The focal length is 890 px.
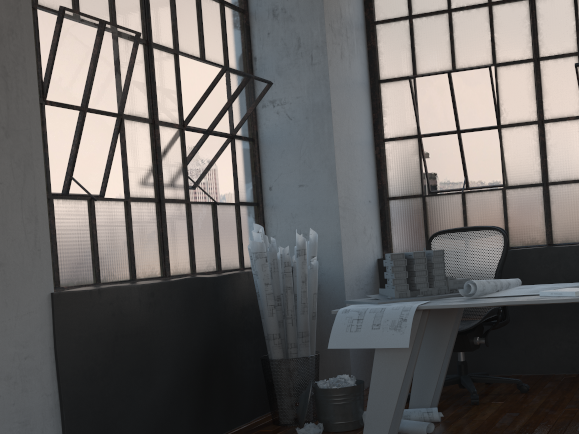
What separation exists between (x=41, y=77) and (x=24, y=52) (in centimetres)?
46

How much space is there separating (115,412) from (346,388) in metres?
1.26

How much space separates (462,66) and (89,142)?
3.01 m

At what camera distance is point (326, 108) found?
19.9 ft

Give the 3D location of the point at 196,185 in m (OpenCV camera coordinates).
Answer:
(-0.59, -0.20, 5.78)

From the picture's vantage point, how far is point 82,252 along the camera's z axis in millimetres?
4524

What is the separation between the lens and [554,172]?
246 inches

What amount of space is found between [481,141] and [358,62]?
1.09 meters

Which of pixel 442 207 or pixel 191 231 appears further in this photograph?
pixel 442 207

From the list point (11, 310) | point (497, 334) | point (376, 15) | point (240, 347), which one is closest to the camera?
point (11, 310)

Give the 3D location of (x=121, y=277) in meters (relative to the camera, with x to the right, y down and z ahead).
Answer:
(-0.88, 0.32, 4.79)

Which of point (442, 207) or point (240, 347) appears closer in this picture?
point (240, 347)

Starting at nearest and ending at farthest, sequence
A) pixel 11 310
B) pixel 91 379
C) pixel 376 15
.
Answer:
pixel 11 310, pixel 91 379, pixel 376 15

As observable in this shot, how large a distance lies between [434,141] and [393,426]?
9.05ft

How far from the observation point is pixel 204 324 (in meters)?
4.97

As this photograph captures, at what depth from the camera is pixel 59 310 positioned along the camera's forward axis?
3.92 m

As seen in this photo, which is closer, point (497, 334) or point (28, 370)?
point (28, 370)

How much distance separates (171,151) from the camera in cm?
534

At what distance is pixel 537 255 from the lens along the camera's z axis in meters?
6.14

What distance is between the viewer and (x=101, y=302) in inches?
165

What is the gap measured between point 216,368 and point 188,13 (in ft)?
7.26

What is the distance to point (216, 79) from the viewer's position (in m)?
5.37

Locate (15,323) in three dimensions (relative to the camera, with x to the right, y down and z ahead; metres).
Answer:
(-1.10, 0.43, 3.70)
